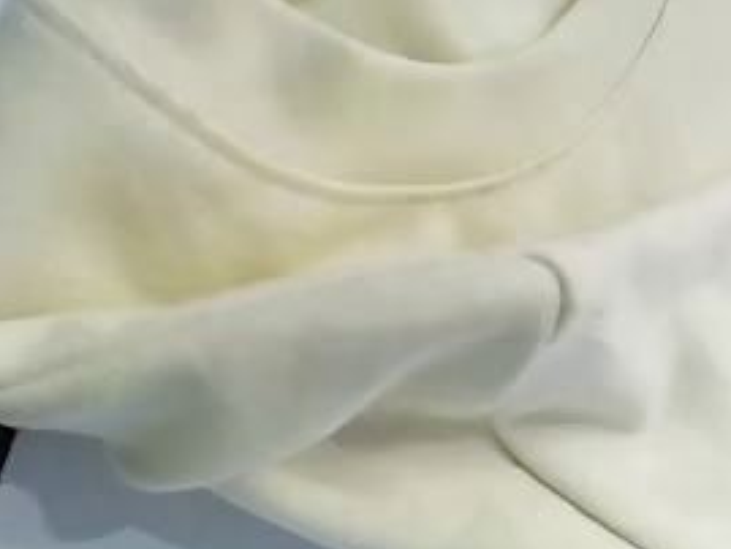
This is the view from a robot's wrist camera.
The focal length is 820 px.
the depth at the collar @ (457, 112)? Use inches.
The camera is 4.7 inches from the collar @ (457, 112).
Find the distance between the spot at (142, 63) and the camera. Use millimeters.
It's about 97 millimeters away.
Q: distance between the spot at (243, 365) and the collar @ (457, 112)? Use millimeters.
57 millimeters
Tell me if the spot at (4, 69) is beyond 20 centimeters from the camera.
nope
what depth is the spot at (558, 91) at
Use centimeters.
I'd estimate 13.5 centimeters.
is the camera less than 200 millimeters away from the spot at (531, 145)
yep
